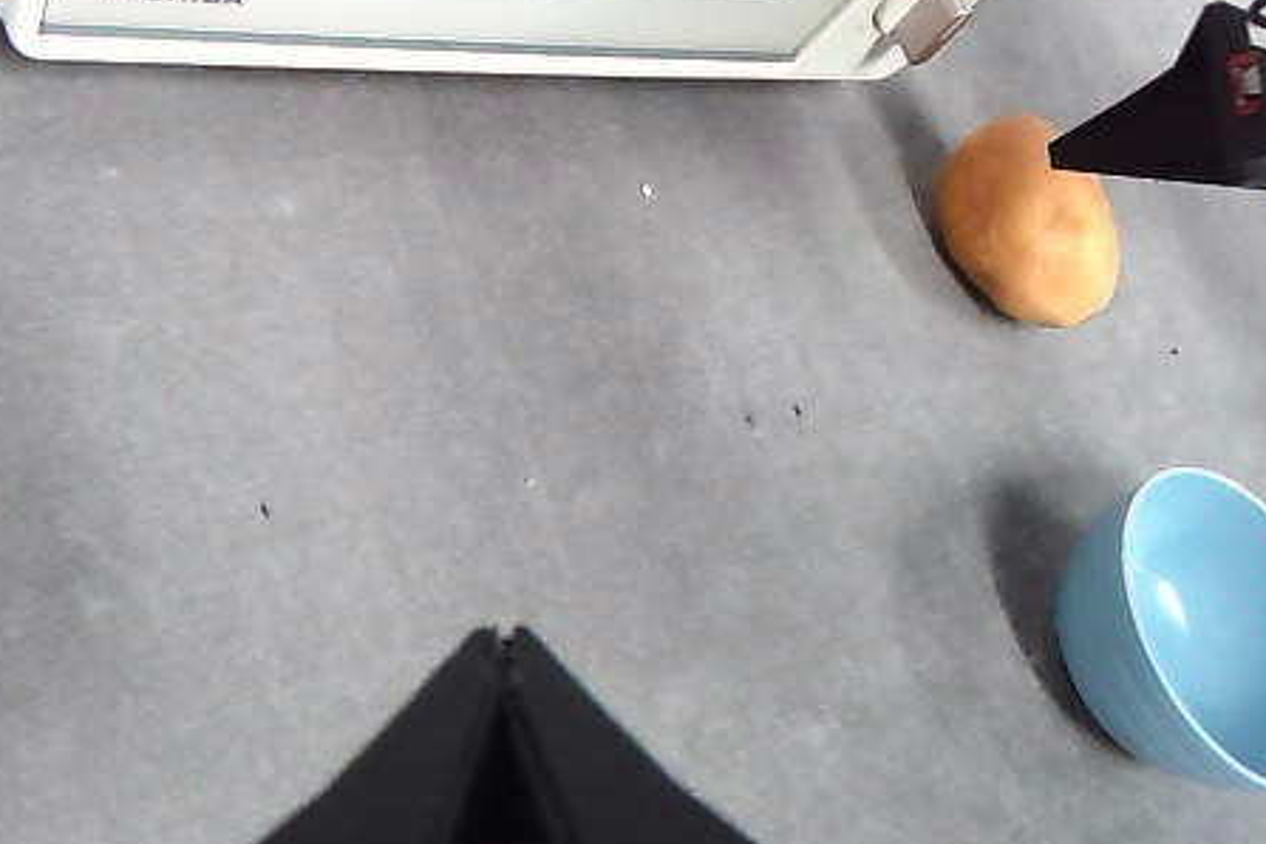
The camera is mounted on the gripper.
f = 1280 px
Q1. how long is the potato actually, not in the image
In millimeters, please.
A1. 93

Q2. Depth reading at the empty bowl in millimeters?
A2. 513

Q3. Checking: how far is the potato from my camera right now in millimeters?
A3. 528

